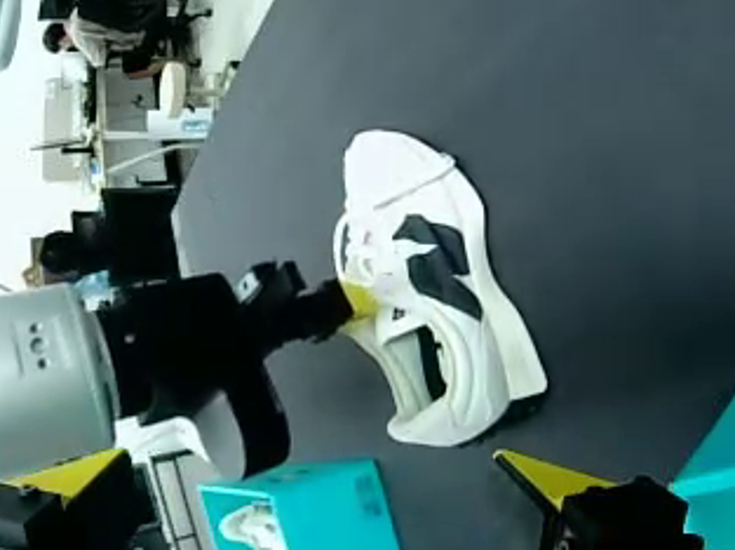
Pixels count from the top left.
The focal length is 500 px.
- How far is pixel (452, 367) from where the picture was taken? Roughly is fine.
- 0.35 meters
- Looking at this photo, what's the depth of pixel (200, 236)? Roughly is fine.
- 1.03 meters
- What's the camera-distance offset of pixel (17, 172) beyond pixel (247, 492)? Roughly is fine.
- 2.38 meters
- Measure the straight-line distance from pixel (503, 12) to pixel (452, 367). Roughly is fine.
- 0.28 meters
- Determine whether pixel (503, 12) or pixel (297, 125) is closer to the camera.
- pixel (503, 12)
